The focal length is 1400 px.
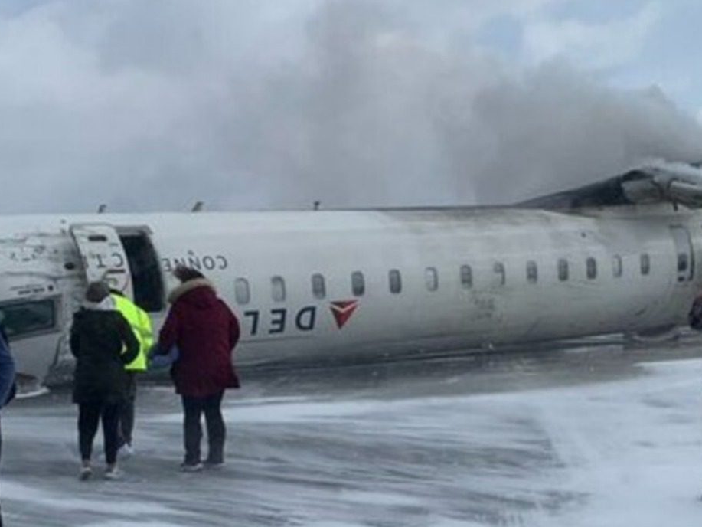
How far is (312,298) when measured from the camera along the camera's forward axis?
64.5 ft

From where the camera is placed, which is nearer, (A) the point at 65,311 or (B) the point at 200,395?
(B) the point at 200,395

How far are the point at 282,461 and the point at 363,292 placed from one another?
7908 mm

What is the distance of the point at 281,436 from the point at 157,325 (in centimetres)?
482

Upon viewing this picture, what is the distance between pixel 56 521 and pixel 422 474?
317 centimetres

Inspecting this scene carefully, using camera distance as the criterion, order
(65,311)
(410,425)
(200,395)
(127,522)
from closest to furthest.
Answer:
(127,522) < (200,395) < (410,425) < (65,311)

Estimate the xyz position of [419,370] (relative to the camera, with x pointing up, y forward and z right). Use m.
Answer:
(-1.57, 20.60, 1.00)

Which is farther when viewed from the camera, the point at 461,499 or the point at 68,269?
the point at 68,269

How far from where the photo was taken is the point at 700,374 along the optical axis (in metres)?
18.0

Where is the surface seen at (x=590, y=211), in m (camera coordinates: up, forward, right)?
(0.87, 23.57, 4.04)

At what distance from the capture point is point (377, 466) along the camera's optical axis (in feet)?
39.3

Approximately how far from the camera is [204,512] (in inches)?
394

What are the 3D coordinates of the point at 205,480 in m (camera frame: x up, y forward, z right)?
(-1.77, 11.38, -1.18)

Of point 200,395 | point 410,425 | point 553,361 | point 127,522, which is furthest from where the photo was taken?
point 553,361

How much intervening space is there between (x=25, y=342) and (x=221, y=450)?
6.29m

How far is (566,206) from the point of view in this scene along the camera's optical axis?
939 inches

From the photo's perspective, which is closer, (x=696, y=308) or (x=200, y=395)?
(x=696, y=308)

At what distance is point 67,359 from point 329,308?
3900 mm

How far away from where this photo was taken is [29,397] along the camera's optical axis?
58.5 ft

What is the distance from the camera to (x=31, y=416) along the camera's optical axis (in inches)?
623

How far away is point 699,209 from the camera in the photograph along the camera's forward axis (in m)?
24.1

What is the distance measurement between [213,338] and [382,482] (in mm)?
1915

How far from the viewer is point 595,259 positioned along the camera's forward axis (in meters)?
22.5
